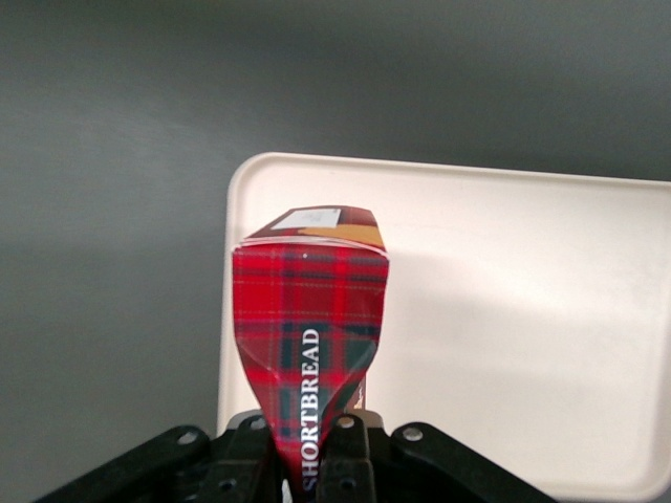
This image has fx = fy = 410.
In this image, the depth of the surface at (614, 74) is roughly 0.335 metres.
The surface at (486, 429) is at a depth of 0.345 metres.
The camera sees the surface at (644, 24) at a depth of 0.333 metres.
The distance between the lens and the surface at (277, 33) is 0.323 metres.
